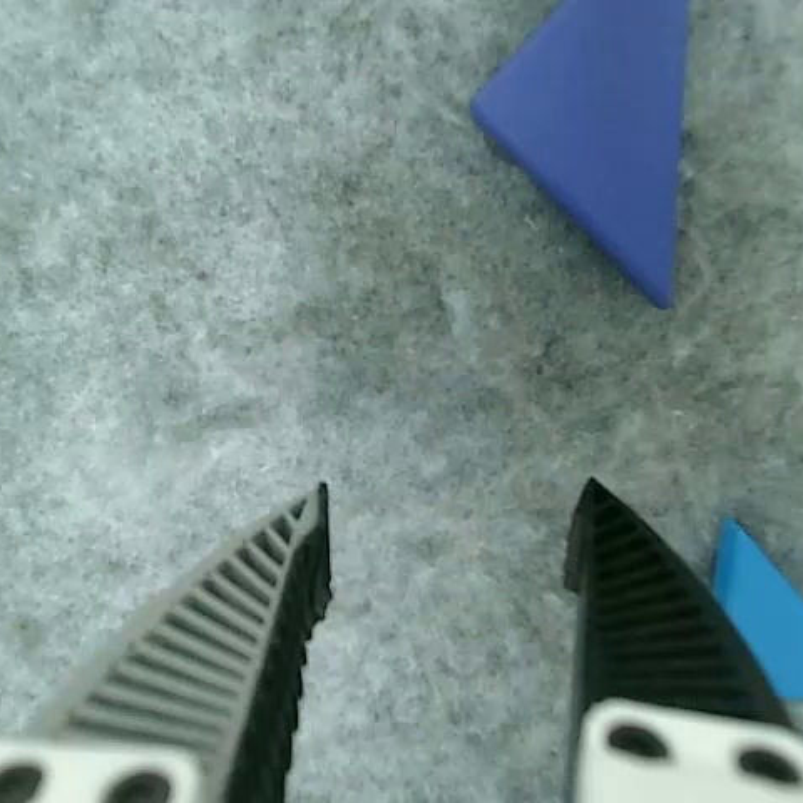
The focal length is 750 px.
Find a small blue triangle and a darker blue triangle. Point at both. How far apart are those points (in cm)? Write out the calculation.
Small blue triangle: pixel (802, 656), depth ≈ 14.3 cm
Darker blue triangle: pixel (586, 101), depth ≈ 12.2 cm
Offset across the image ≈ 10.6 cm
Depth offset = 14.3 - 12.2 = 2.1 cm
Distance = √(offset across the image² + depth offset²) = √(10.6² + 2.1²) = 10.8 cm
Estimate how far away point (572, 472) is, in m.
0.14
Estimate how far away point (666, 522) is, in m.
0.15
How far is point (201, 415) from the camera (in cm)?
14.1
